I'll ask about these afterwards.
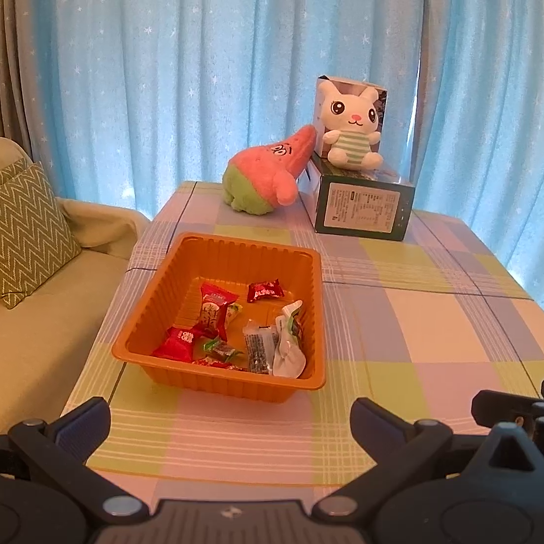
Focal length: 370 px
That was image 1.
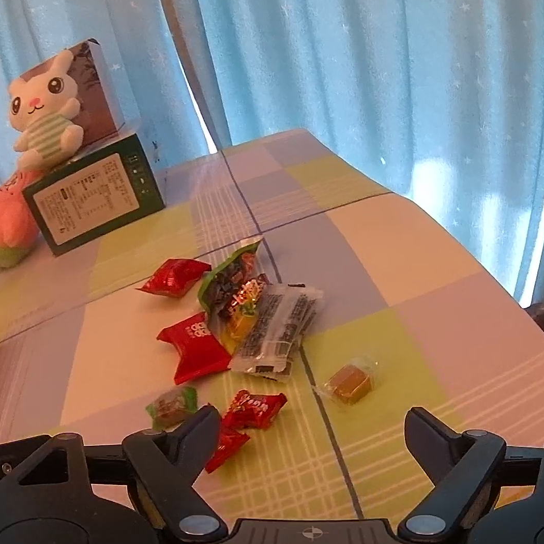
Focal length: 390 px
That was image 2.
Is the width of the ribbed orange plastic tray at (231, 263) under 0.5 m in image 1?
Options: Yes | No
Yes
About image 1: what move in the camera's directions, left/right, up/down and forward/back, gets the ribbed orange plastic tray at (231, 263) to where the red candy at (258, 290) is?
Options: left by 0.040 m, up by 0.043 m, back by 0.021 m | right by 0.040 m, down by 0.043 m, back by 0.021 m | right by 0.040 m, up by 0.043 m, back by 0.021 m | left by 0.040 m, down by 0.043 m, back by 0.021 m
right by 0.040 m, down by 0.043 m, back by 0.021 m
